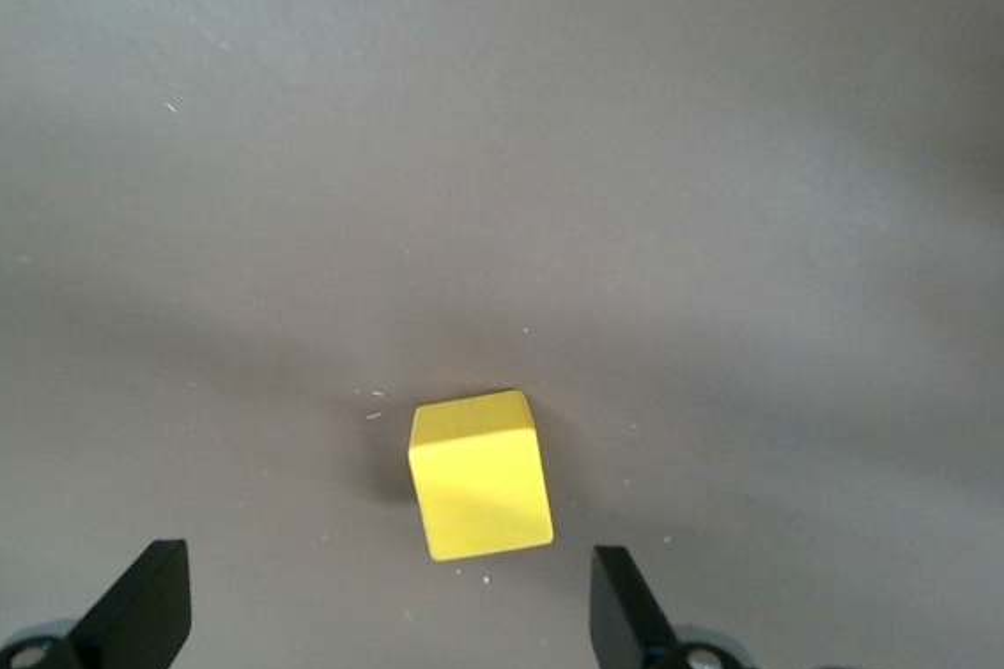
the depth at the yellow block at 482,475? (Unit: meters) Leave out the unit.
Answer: 0.261
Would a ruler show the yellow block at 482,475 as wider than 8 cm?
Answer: nope
